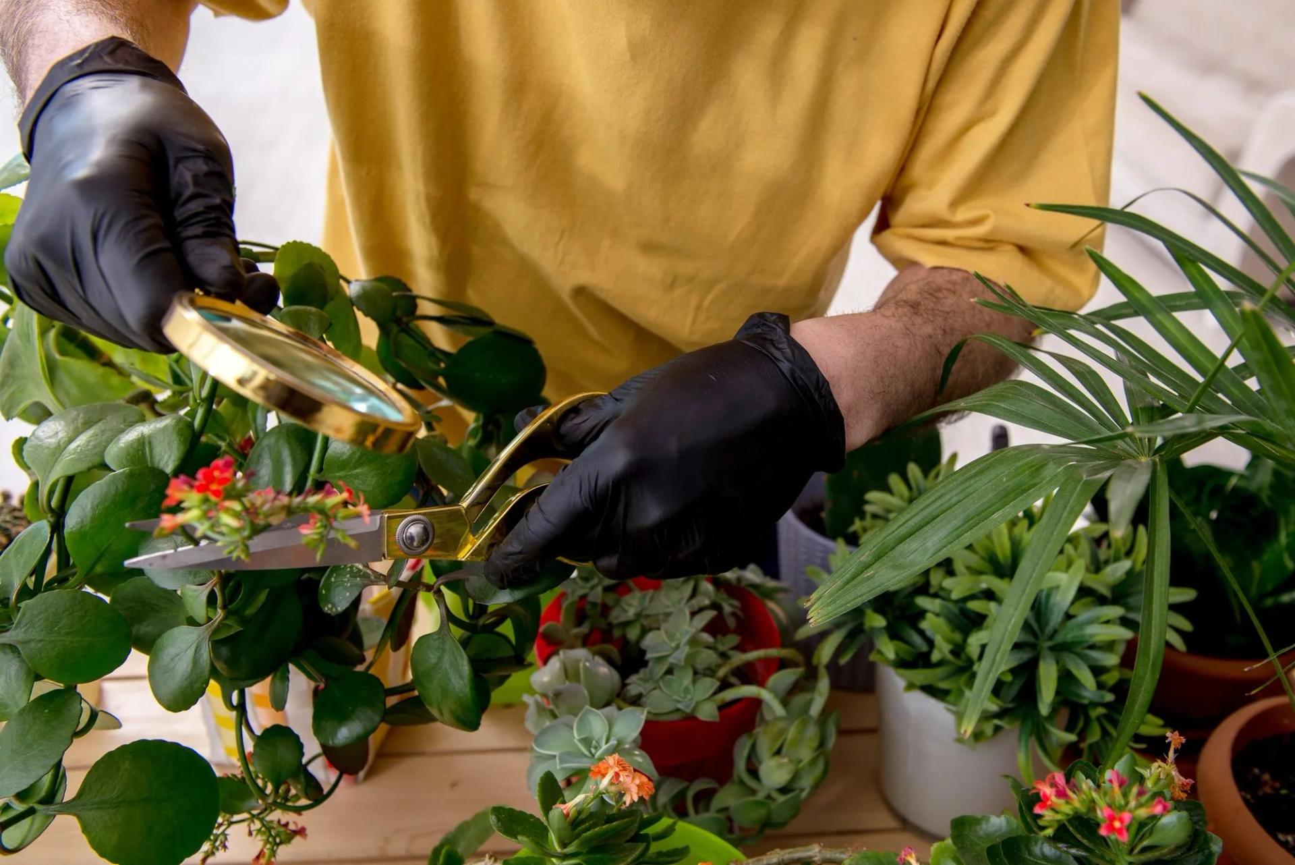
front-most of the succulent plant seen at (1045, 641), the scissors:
scissors
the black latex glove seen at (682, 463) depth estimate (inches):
23
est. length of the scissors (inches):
9
